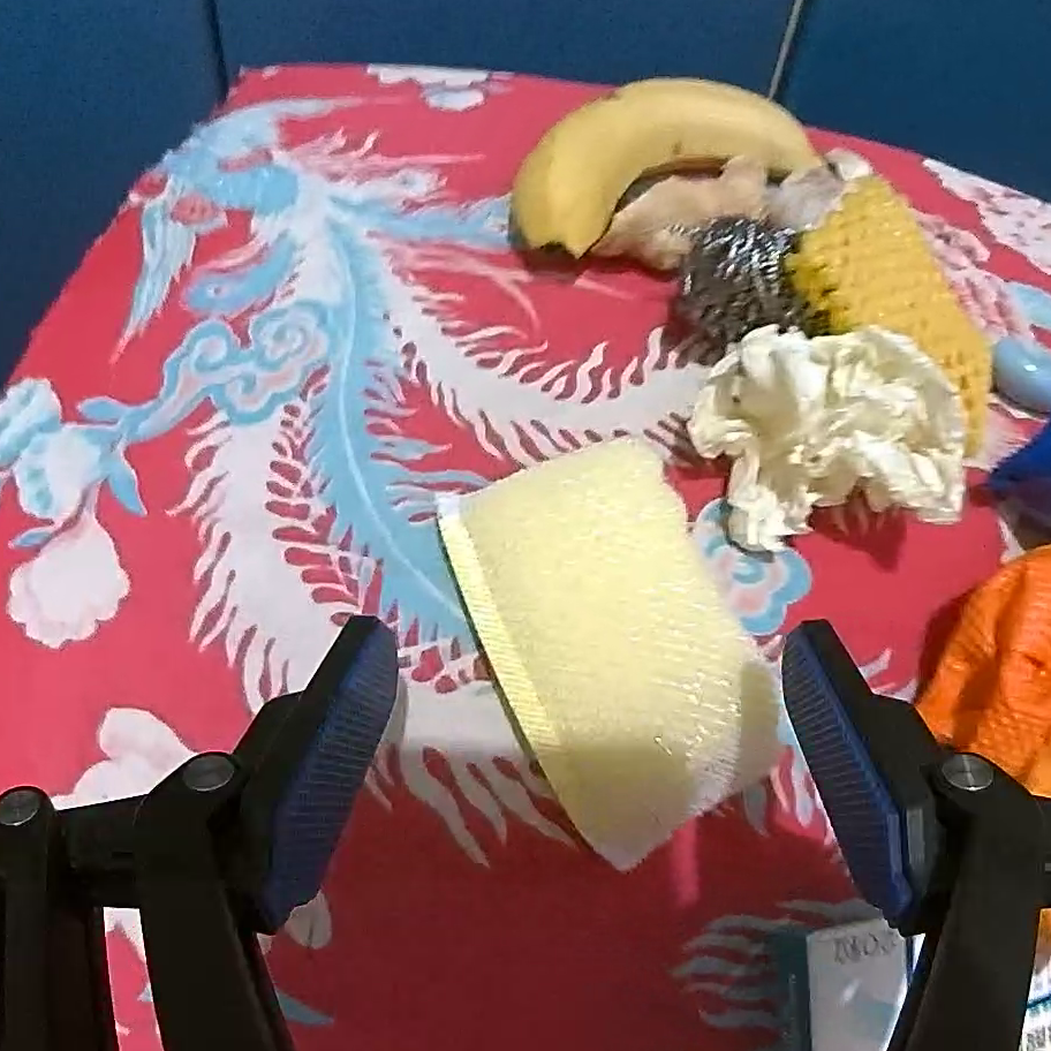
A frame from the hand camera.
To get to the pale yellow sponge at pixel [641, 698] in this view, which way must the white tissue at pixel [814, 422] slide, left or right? Left.
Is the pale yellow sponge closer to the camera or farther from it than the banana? Closer.
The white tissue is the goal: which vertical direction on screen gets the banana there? Down.
